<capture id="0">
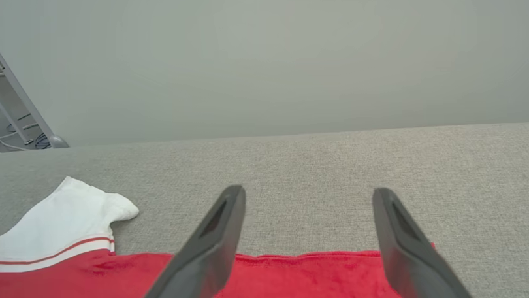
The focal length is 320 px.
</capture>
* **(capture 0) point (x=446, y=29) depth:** 49.4cm.
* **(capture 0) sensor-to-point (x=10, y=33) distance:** 69.1cm.
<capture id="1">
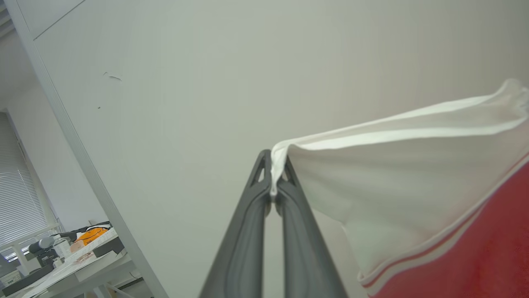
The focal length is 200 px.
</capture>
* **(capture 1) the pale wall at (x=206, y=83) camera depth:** 36.9cm.
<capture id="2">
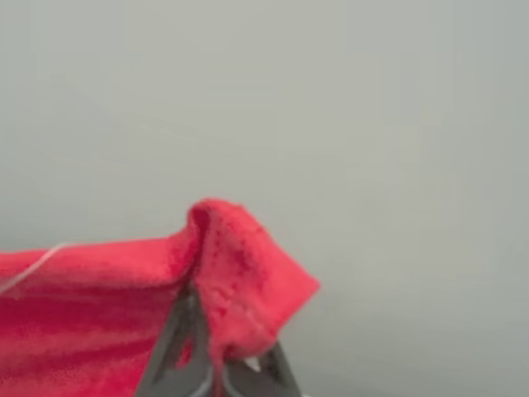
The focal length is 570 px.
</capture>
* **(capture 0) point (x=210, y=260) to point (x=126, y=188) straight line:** 33.7cm.
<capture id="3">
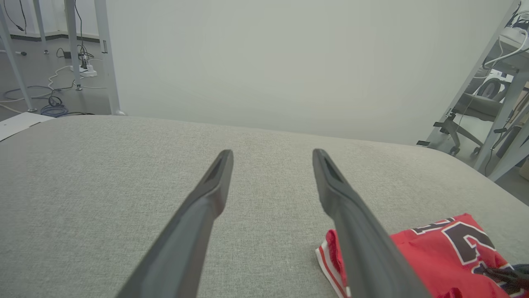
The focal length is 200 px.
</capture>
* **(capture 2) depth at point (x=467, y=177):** 54.3cm.
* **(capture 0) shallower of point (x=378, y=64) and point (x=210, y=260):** Point (x=210, y=260).
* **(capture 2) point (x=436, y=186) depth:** 55.5cm.
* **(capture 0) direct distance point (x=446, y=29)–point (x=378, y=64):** 11.6cm.
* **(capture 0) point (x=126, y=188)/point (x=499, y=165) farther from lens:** Point (x=126, y=188).
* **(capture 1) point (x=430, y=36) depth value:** 37.1cm.
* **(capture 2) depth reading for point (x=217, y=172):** 60.1cm.
